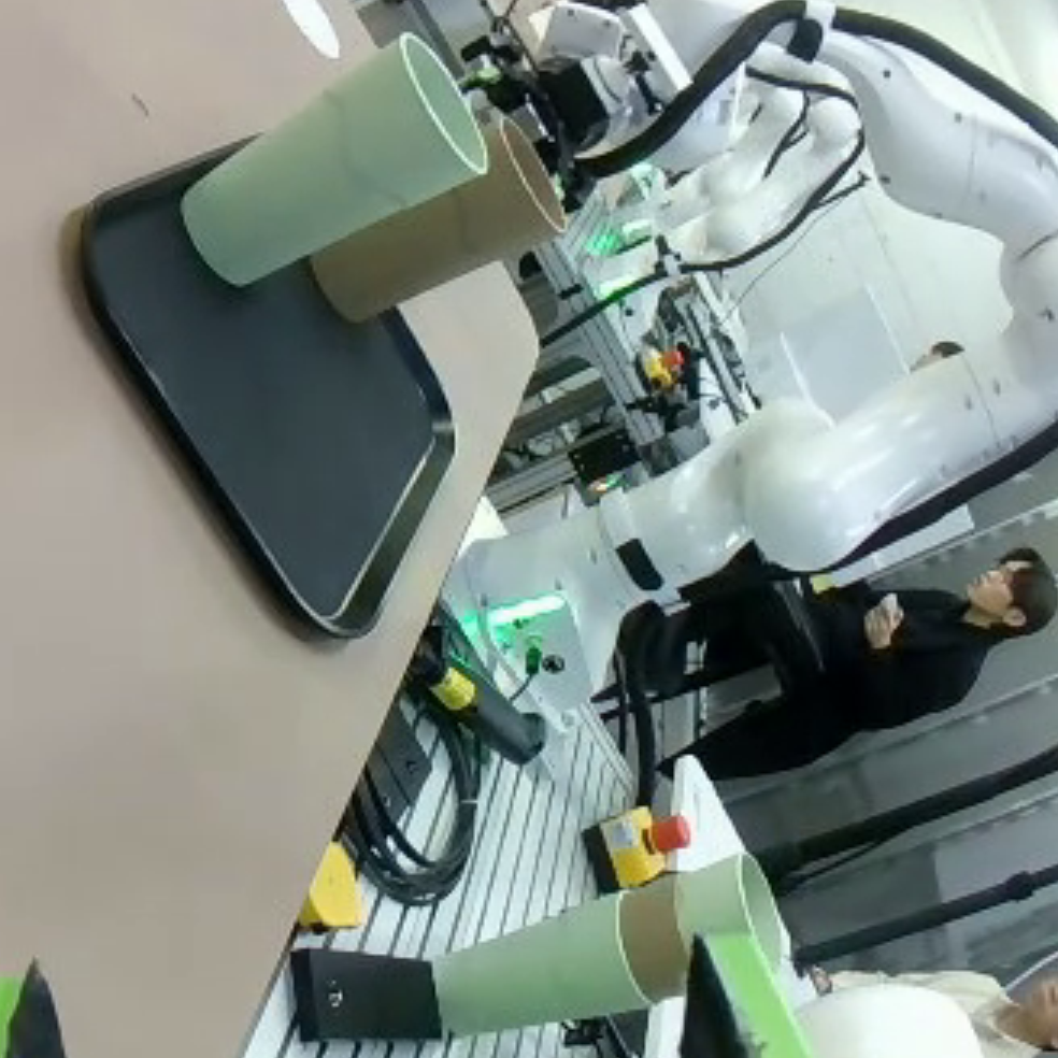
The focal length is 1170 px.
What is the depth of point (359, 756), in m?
0.582
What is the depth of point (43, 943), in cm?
36.3
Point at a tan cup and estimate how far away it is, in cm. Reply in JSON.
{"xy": [498, 217], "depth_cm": 70.3}
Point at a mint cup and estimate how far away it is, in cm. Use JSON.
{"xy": [388, 137], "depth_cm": 55.5}
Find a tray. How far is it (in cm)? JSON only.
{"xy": [311, 427], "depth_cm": 67.7}
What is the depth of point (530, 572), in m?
1.137
